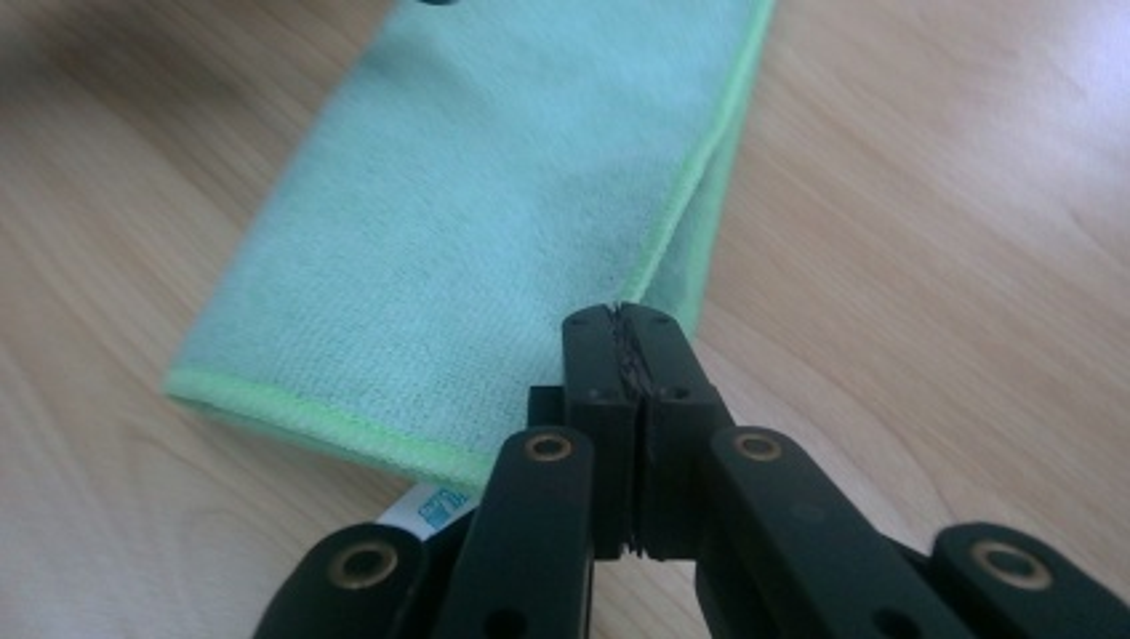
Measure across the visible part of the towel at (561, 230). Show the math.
True span ≈ 12.9 cm
Edge pixels: (298, 151), (704, 274)
Span in pixels = sqrt((704 - 298)^2 + (274 - 151)^2) = 424 px
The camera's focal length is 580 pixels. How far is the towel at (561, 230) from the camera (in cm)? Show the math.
Depth = focal length * true span / span in pixels = 580 * 12.9 / 424 = 17.6 cm
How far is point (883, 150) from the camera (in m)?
0.19
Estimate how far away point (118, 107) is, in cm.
19.5
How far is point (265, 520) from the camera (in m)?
0.14
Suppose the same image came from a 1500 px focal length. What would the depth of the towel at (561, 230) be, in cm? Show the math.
Depth = focal length * true span / span in pixels = 1500 * 12.9 / 424 = 45.6 cm
